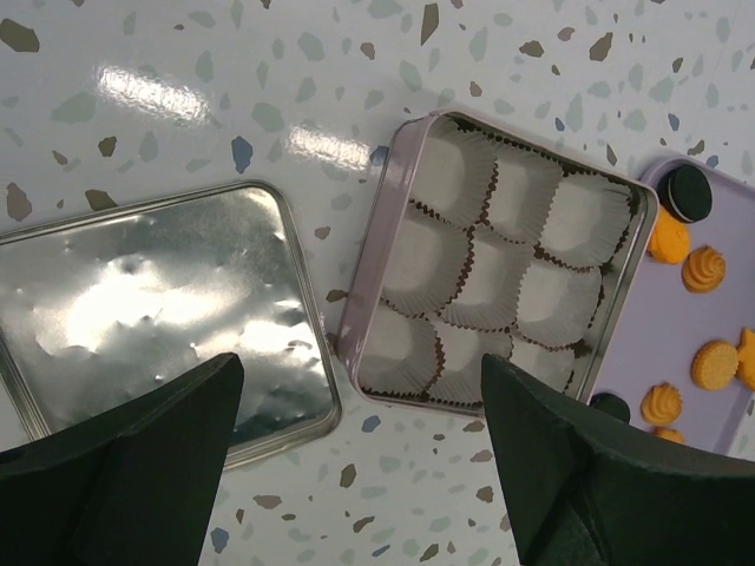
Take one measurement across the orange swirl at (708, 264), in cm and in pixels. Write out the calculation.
Physical size ≈ 4.1 cm
Endpoints: (686, 287), (720, 253)
Size in the image = √((720 - 686)² + (287 - 253)²) = 48 px
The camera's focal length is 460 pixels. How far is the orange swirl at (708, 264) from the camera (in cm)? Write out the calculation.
Depth = focal length × physical size / size in the image = 460 × 4.1 / 48 = 39.3 cm
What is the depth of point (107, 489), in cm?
7.5
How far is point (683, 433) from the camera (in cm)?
44.6
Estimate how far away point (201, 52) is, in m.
0.264
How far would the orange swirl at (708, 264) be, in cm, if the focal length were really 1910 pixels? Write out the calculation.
Depth = focal length × physical size / size in the image = 1910 × 4.1 / 48 = 163.1 cm
